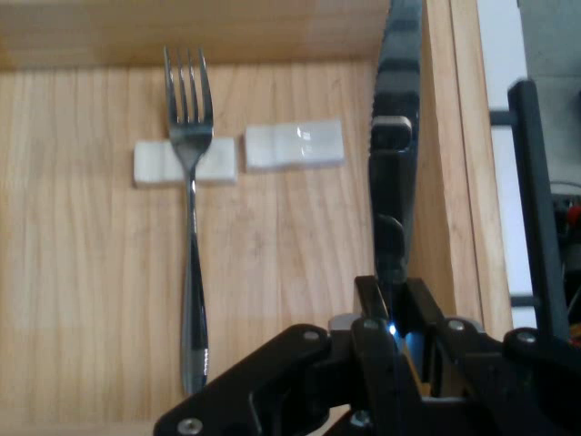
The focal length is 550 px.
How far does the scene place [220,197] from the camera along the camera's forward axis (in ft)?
1.362

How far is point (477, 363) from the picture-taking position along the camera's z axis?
0.113 m

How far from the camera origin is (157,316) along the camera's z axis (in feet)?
1.303

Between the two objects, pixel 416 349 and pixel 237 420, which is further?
pixel 416 349

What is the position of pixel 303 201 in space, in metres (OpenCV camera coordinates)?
(0.010, -0.012, 0.416)

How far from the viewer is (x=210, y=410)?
0.347ft

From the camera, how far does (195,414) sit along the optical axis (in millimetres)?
104

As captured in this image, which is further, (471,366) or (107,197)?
(107,197)

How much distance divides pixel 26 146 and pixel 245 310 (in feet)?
0.687

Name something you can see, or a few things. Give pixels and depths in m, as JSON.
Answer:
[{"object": "fork", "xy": [189, 256], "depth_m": 0.399}]

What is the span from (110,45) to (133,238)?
14.1cm

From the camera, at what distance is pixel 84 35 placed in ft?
1.275

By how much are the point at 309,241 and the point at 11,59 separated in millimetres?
263

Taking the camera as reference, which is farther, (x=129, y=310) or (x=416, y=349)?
(x=129, y=310)

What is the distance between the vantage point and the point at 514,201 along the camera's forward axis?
0.380 meters

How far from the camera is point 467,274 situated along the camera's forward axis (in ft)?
1.044

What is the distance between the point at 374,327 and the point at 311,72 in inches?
13.03

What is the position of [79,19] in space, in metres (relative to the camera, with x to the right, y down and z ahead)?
(-0.140, -0.132, 0.370)
